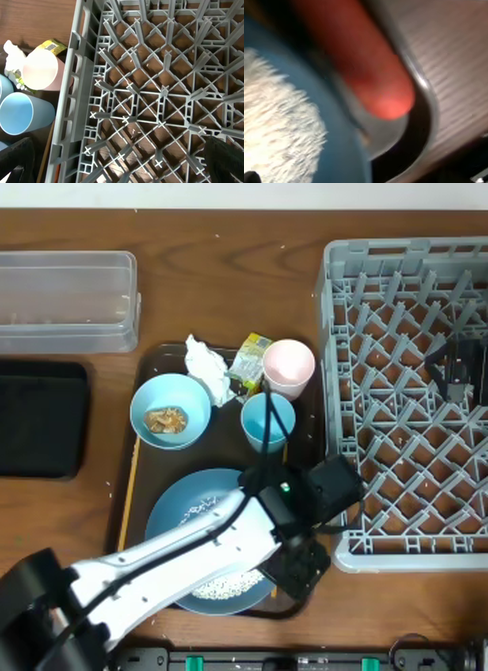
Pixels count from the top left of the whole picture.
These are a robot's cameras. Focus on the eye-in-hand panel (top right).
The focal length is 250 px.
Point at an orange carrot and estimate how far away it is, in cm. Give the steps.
Pixel: (349, 41)
Edge pixels: (321, 47), (369, 16)
Size in pixels = sqrt((369 - 321)^2 + (47 - 16)^2) = 57 px
Real size ≈ 2.6 cm
Distance = focal length * real size / size in pixels = 250 * 2.6 / 57 = 11.4 cm
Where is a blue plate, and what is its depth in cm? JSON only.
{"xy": [333, 164], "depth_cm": 16.2}
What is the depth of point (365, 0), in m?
0.130
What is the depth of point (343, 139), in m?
0.149
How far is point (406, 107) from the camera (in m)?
0.128
